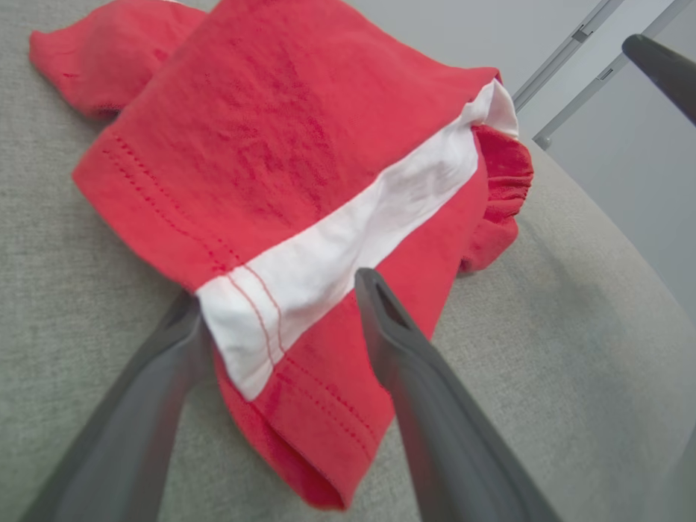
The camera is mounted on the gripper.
Along the viewing direction, how far away is pixel (x=404, y=504)? Answer: Roughly 5.1in.
Along the viewing direction, how far away is pixel (x=376, y=317)? Answer: Roughly 3.4in.
Along the viewing direction, how far away is pixel (x=431, y=219)? Answer: Roughly 6.9in.
Along the viewing direction, how far away is pixel (x=309, y=158)? Answer: Roughly 4.5in.
Along the viewing direction, how far away is pixel (x=201, y=478)? Answer: Roughly 3.9in.
Along the viewing direction, how far away is pixel (x=456, y=305)? Answer: Roughly 7.8in.
depth of pixel (x=305, y=191) Answer: Looks like 4.4in.
